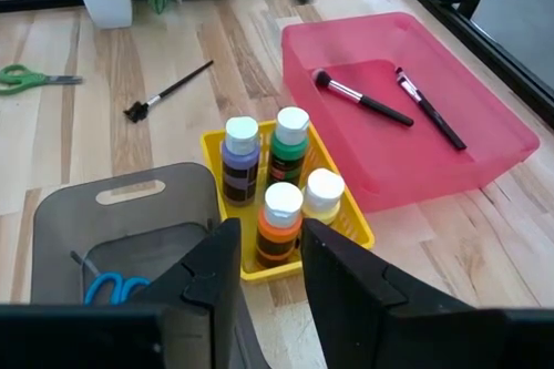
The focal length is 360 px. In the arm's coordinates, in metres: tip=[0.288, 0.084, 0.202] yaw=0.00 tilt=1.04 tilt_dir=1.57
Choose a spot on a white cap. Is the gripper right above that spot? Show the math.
White cap: pixel (284, 195)
Going straight down, the gripper lands: below the image
Error right in the image: about 0.022 m
Error up in the image: about 0.094 m
Image right, in the arm's axes = (cos(yaw), sin(yaw)) = (cos(0.00), sin(0.00)) = (1.000, 0.000)
Image up, in the arm's axes = (-sin(yaw), cos(yaw)) = (0.000, 1.000)
Move = error right * image right + error up * image up = 0.022 * (1.000, 0.000) + 0.094 * (0.000, 1.000) = (0.022, 0.094) m
Target = tip + move = (0.288, 0.084) + (0.022, 0.094) = (0.310, 0.178) m
Distance to move = sqrt(0.022^2 + 0.094^2) = 0.097 m
Lined up (within 0.02 m)? 0.097 >= 0.02, so no
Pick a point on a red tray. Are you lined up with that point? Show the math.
Red tray: pixel (401, 165)
Going straight down, the gripper lands: below the image
Error right in the image: about 0.175 m
Error up in the image: about 0.208 m
Image right, in the arm's axes = (cos(yaw), sin(yaw)) = (cos(0.00), sin(0.00)) = (1.000, 0.000)
Image up, in the arm's axes = (-sin(yaw), cos(yaw)) = (0.000, 1.000)
Move = error right * image right + error up * image up = 0.175 * (1.000, 0.000) + 0.208 * (0.000, 1.000) = (0.175, 0.208) m
Target = tip + move = (0.288, 0.084) + (0.175, 0.208) = (0.463, 0.292) m
Distance to move = sqrt(0.175^2 + 0.208^2) = 0.272 m
Lined up (within 0.02 m)? 0.272 >= 0.02, so no
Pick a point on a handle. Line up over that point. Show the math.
Handle: pixel (379, 108)
Going straight down, the gripper lands: below the image
Error right in the image: about 0.166 m
Error up in the image: about 0.291 m
Image right, in the arm's axes = (cos(yaw), sin(yaw)) = (cos(0.00), sin(0.00)) = (1.000, 0.000)
Image up, in the arm's axes = (-sin(yaw), cos(yaw)) = (0.000, 1.000)
Move = error right * image right + error up * image up = 0.166 * (1.000, 0.000) + 0.291 * (0.000, 1.000) = (0.166, 0.291) m
Target = tip + move = (0.288, 0.084) + (0.166, 0.291) = (0.454, 0.375) m
Distance to move = sqrt(0.166^2 + 0.291^2) = 0.335 m
Lined up to begin with (within 0.02 m)? 0.335 >= 0.02, so no
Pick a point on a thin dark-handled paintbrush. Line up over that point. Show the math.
Thin dark-handled paintbrush: pixel (135, 113)
Going straight down, the gripper lands: below the image
Error right in the image: about -0.137 m
Error up in the image: about 0.279 m
Image right, in the arm's axes = (cos(yaw), sin(yaw)) = (cos(0.00), sin(0.00)) = (1.000, 0.000)
Image up, in the arm's axes = (-sin(yaw), cos(yaw)) = (0.000, 1.000)
Move = error right * image right + error up * image up = -0.137 * (1.000, 0.000) + 0.279 * (0.000, 1.000) = (-0.137, 0.279) m
Target = tip + move = (0.288, 0.084) + (-0.137, 0.279) = (0.151, 0.363) m
Distance to move = sqrt((-0.137)^2 + 0.279^2) = 0.311 m
Lined up to begin with (within 0.02 m)? 0.311 >= 0.02, so no
